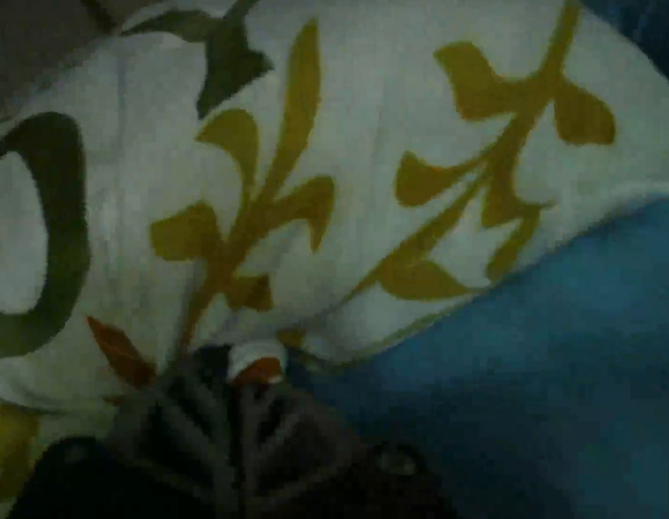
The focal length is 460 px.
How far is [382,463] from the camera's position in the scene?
0.265 ft

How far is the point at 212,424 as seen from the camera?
0.288ft

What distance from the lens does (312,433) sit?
0.295 ft

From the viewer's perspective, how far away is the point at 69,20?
343 millimetres
